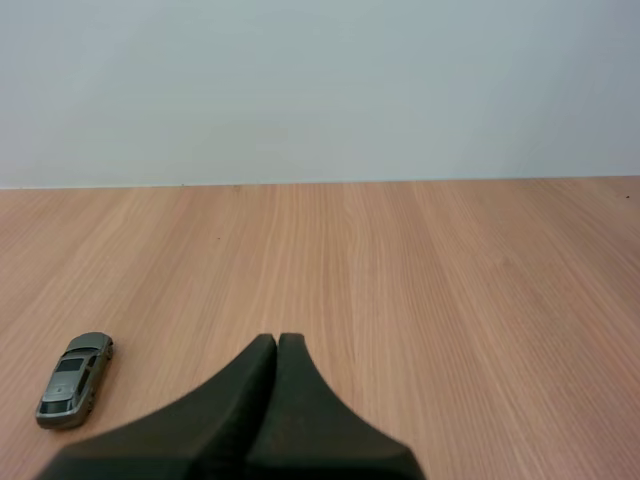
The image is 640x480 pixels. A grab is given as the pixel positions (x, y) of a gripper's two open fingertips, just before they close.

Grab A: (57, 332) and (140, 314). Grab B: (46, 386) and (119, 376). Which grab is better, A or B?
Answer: B

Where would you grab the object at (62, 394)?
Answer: [[38, 395], [130, 362]]

